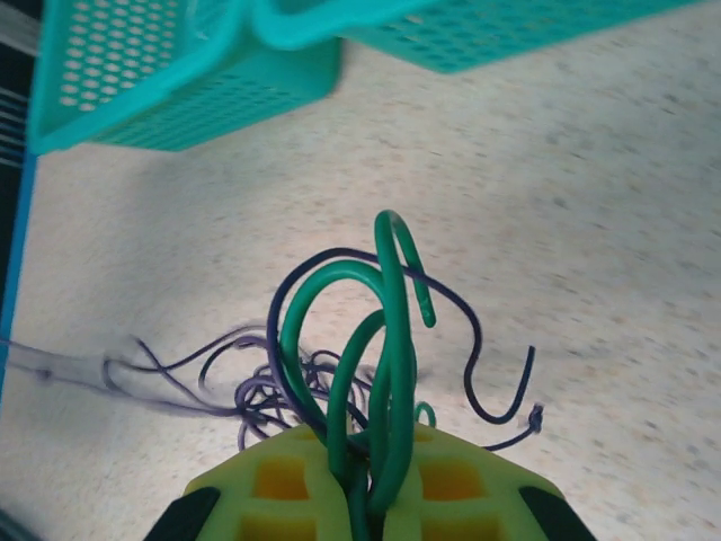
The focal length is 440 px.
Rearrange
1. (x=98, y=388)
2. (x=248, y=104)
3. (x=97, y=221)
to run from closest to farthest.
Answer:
(x=248, y=104) < (x=98, y=388) < (x=97, y=221)

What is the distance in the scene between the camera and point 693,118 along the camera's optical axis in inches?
6.91

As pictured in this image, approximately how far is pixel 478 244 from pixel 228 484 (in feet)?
0.598

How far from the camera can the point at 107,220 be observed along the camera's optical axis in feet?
1.558

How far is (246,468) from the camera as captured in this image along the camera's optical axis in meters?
0.069

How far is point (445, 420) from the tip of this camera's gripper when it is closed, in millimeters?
138

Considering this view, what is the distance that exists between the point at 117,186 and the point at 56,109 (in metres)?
0.134

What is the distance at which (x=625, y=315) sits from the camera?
180mm

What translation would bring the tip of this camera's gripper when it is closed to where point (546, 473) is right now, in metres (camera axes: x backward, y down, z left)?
(-0.096, 0.051, -0.078)

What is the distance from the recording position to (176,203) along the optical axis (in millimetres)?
396

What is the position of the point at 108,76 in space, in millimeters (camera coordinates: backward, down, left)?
(-372, -170, 216)

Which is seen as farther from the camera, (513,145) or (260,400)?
(260,400)

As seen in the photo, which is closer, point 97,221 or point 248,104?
point 248,104

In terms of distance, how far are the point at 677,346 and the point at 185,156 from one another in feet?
1.277

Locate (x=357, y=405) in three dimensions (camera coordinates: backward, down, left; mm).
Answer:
(-249, 74, 3)

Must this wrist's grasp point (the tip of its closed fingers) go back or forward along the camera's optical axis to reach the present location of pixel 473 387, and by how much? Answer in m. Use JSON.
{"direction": "forward", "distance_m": 0.120}

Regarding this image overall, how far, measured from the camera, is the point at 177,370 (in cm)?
36.0

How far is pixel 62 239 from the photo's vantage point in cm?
54.2

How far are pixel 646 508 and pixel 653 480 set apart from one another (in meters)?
0.011

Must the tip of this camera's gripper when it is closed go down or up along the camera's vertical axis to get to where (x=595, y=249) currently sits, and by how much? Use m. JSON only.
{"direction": "up", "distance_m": 0.046}

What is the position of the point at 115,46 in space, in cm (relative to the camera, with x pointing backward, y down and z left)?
(-37.7, -19.7, 21.3)

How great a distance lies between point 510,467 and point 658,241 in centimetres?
15.2

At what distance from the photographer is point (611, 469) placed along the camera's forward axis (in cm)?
17.5

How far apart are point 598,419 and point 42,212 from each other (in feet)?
2.279

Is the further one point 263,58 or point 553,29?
point 263,58

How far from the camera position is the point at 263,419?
29.3cm

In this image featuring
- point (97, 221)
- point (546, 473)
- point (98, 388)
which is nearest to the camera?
point (546, 473)
